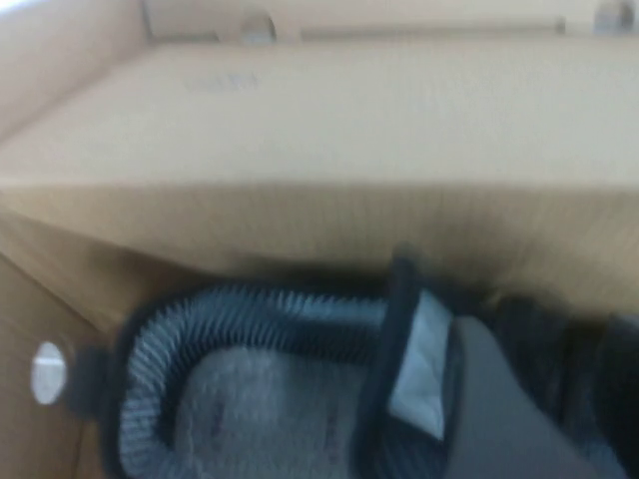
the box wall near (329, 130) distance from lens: 21.0 centimeters.
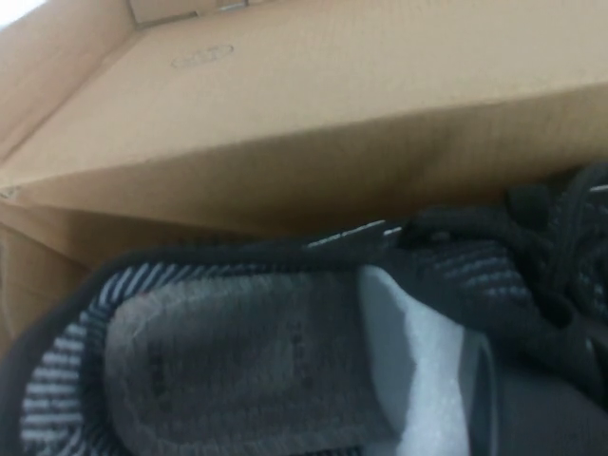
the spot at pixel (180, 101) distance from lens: 23.0 centimeters.
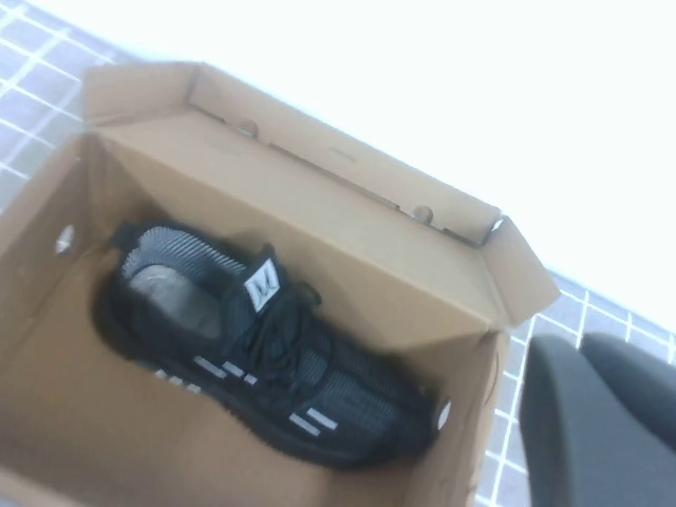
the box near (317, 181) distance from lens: 56.7 centimeters.
